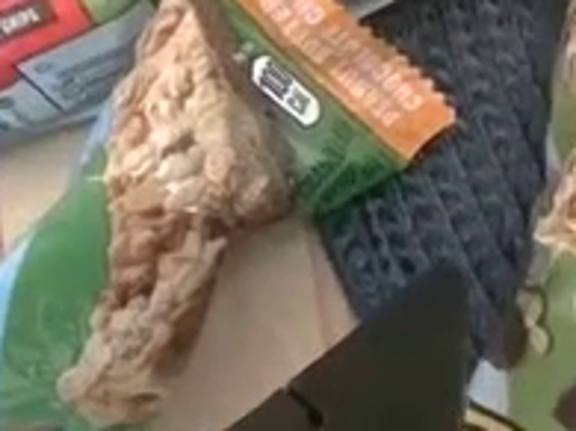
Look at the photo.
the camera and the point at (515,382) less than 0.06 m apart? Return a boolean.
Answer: False
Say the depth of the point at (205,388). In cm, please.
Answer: 14.7
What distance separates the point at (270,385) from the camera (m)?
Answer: 0.145
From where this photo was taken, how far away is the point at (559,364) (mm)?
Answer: 117
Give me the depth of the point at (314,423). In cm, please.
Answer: 7.1
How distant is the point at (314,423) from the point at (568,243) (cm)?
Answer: 5.7
